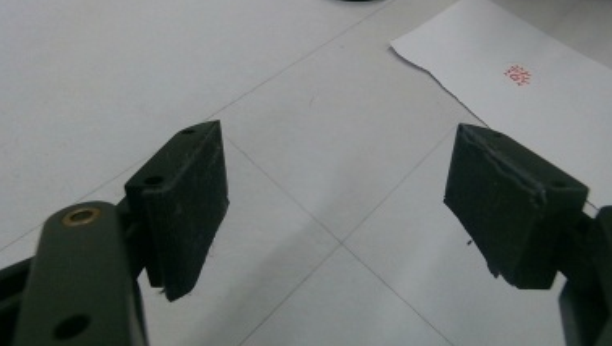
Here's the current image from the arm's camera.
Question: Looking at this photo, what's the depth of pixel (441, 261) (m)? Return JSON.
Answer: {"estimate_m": 0.144}

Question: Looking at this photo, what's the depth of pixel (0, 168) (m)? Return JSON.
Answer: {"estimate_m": 0.158}

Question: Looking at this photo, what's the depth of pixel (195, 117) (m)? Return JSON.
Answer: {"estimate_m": 0.180}

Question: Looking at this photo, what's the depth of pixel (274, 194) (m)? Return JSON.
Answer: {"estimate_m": 0.158}

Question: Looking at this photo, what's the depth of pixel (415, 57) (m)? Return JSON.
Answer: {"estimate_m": 0.210}

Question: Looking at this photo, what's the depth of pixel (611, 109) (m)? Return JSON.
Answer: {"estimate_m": 0.196}

